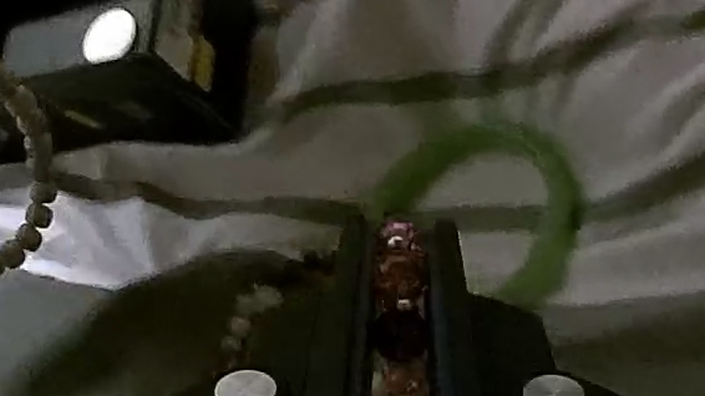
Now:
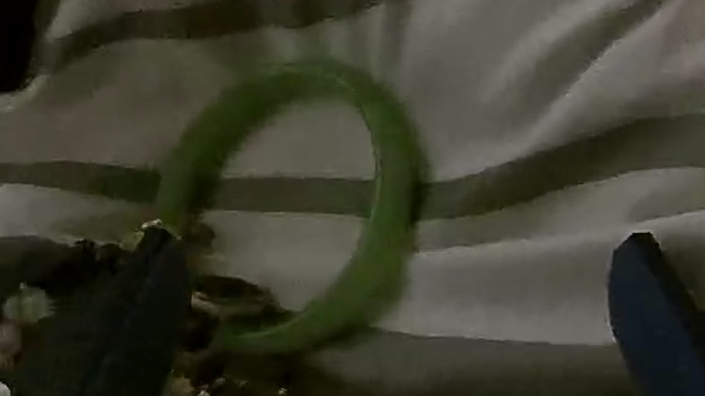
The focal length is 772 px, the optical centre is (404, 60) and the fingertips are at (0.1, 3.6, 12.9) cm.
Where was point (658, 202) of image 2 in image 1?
out of view
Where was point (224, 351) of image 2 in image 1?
[423, 325]
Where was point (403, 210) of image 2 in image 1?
[565, 224]
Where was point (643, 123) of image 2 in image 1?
out of view
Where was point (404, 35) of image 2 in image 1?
[569, 97]
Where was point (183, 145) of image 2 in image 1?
[382, 184]
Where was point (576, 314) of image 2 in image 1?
[692, 272]
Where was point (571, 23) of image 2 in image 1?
[688, 82]
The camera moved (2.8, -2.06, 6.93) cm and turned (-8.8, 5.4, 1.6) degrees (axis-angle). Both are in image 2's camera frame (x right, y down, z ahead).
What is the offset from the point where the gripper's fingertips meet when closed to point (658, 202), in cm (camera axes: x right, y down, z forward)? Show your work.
Match in image 1: out of view, so can't triangulate
Depth by eye: about 12.3 cm
Right of the camera: about 4.3 cm
Down from the camera: about 2.4 cm
Offset = (right, down, depth) - fingertips = (4.3, 2.4, 12.3) - (0.1, 3.6, 12.9) = (4.2, -1.2, -0.6) cm
If I closed now, would that point be between the fingertips? maybe
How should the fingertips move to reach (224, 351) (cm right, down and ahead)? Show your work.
Match in image 1: (423, 325)
Lens distortion: noticeable, but triangulation still works here
Without the rotation = (423, 325) rotated by (8.8, -5.4, -1.6) degrees = (356, 199)
Shift in y = 199 - 351 = -152 px
Pixels from centre = 199 - 60 = 139 px
Depth = (focal length * move down - pixels from centre * move ahead) / shift = (772 * (-2.06) - 139 * 6.93) / (-152) = (-1590.32 - 963.27) / (-152) = -2553.59 / (-152) = 16.8 cm
Right of the camera: about -4.2 cm
Down from the camera: about 6.8 cm
Offset = (right, down, depth) - fingertips = (-4.2, 6.8, 16.8) - (0.1, 3.6, 12.9) = (-4.3, 3.2, 3.9) cm
If I closed now, would that point be between the fingertips? no
